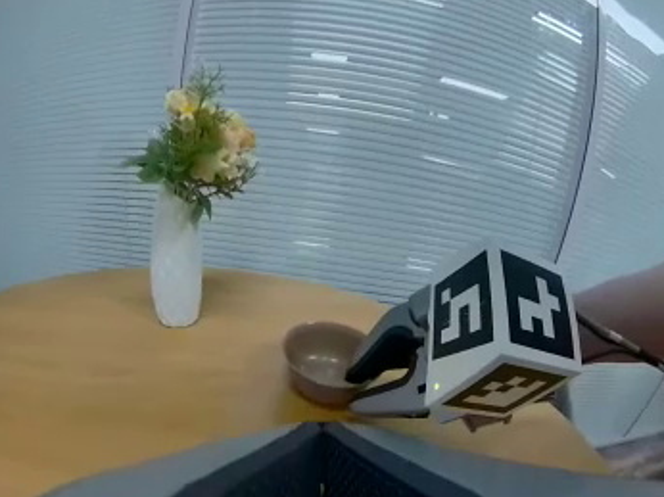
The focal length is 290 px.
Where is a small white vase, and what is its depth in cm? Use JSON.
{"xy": [177, 238], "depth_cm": 35.4}
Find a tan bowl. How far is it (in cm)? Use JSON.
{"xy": [319, 350], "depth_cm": 34.8}
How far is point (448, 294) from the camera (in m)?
0.169
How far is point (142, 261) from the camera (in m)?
0.772
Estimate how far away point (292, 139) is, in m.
0.645
